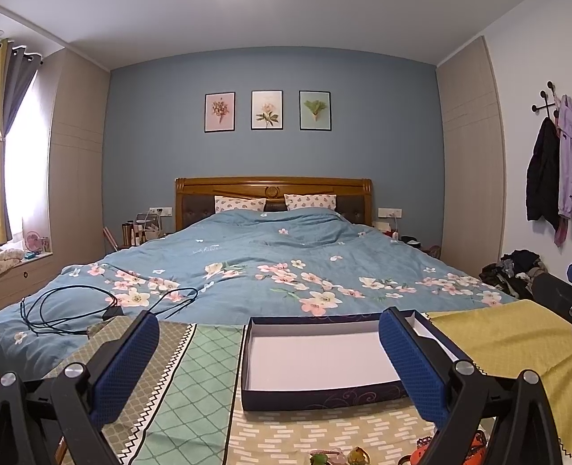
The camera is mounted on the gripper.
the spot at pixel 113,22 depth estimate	141cm.
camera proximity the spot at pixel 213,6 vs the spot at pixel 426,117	The spot at pixel 213,6.
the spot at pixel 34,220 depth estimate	166cm.
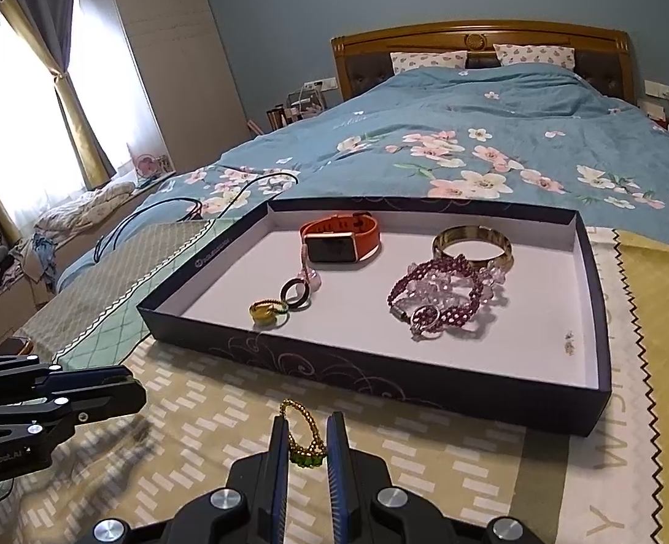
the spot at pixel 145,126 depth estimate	224cm.
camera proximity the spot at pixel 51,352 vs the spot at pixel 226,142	The spot at pixel 51,352.
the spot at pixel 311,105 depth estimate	247cm.
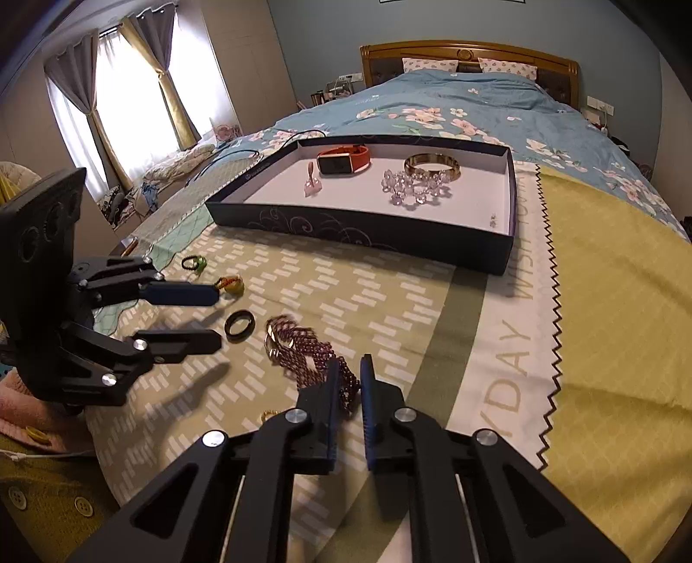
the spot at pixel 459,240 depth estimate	15cm.
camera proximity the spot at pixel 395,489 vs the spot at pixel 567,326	The spot at pixel 395,489.
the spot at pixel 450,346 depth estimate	13cm.
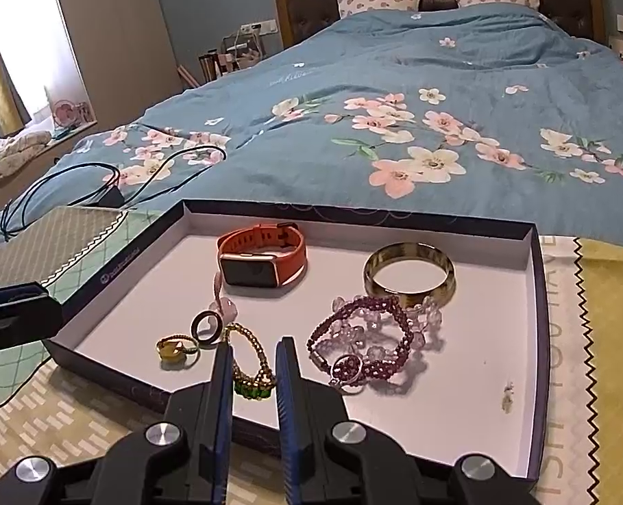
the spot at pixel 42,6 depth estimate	182cm.
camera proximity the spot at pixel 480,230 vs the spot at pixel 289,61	The spot at pixel 480,230.
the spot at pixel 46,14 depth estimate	185cm.
